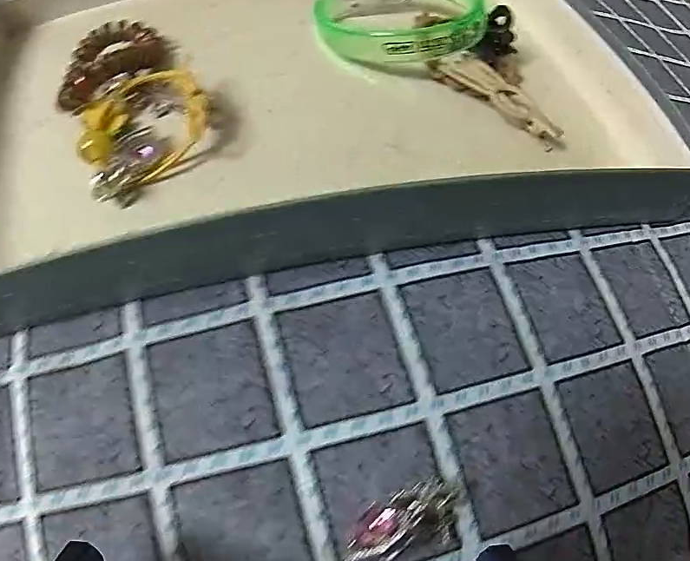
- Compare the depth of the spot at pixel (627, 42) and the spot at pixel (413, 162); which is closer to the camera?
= spot at pixel (413, 162)
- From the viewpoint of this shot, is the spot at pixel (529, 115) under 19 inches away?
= Yep
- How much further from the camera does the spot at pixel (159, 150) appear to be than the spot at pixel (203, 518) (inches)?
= 2
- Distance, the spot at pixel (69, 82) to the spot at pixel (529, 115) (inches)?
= 7
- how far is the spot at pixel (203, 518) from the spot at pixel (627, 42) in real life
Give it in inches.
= 14
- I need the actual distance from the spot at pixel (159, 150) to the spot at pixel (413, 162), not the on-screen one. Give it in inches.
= 4
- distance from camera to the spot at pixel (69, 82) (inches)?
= 8
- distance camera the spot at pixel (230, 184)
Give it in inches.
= 7
